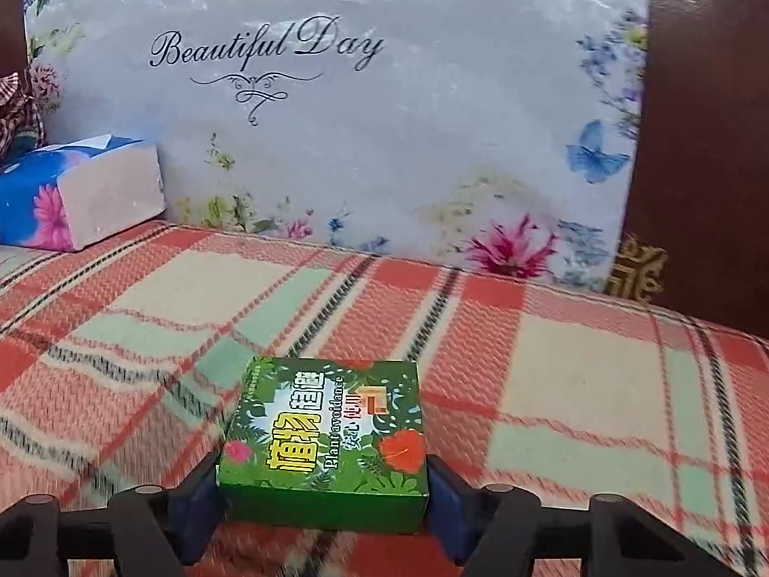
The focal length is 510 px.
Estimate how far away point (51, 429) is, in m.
0.167
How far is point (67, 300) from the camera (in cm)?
24.5
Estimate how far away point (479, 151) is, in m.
0.267
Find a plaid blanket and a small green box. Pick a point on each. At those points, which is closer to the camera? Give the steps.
Plaid blanket: pixel (15, 386), depth ≈ 18.7 cm
Small green box: pixel (327, 449), depth ≈ 12.9 cm
Compare the depths: 12.9 < 18.7
Answer: small green box
